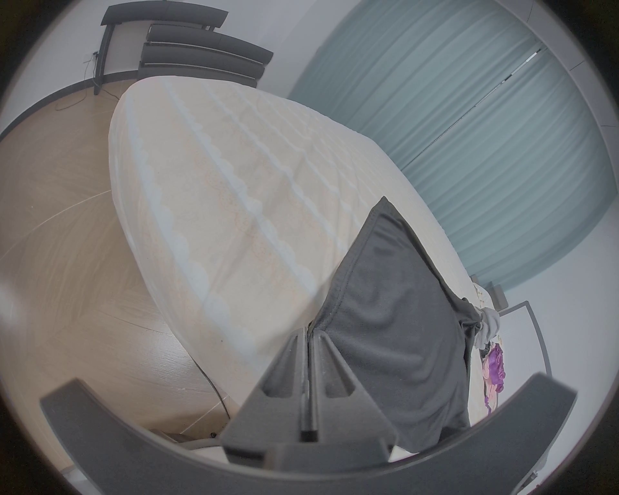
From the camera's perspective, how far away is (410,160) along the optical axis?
126.6cm

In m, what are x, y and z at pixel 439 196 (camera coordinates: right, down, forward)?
(1.180, -0.463, 1.236)

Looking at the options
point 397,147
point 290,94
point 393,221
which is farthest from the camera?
point 290,94

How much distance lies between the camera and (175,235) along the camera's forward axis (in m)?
0.107

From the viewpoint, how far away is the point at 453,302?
359mm

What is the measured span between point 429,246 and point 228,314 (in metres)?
0.594

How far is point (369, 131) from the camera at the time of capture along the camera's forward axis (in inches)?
53.83

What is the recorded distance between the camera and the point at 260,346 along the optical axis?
0.104m

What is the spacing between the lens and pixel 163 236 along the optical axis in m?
0.104

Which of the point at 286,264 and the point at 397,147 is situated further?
the point at 397,147

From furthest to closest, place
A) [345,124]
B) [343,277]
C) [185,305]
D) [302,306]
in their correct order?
[345,124] > [343,277] > [302,306] > [185,305]

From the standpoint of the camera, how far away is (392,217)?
0.346 m

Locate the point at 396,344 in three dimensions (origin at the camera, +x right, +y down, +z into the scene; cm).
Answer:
(10.1, 11.3, 16.3)

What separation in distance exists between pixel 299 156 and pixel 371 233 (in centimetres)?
17.1

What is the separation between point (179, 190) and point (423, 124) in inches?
69.60

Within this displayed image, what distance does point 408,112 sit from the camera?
3.553 feet

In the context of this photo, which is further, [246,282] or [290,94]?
[290,94]

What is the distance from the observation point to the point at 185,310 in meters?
0.102

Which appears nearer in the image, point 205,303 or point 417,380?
point 205,303

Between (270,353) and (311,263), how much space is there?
0.291ft

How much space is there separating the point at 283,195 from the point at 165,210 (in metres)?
0.121

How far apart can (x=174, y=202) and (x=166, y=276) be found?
0.060 m

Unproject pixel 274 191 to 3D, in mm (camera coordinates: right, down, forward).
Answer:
(-39, -63, 181)
